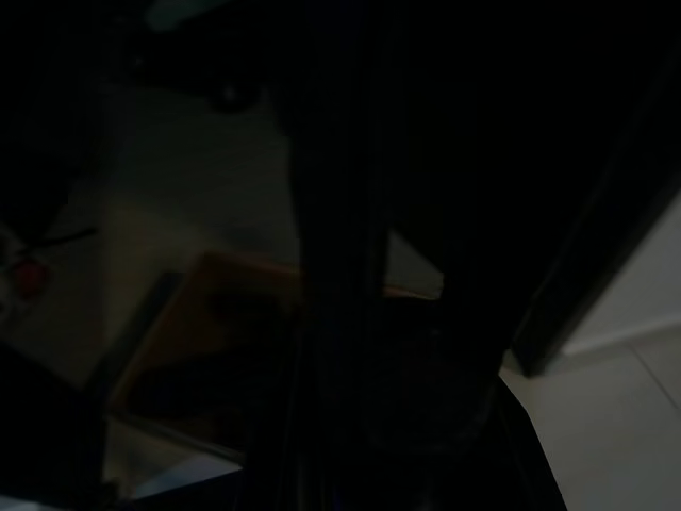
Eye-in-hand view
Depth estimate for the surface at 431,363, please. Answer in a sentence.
The surface at 431,363 has a depth from the camera of 0.065 metres.
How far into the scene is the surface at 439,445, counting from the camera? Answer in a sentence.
The picture puts the surface at 439,445 at a depth of 0.063 metres.
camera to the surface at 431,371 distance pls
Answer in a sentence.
The range from the camera to the surface at 431,371 is 0.065 metres.
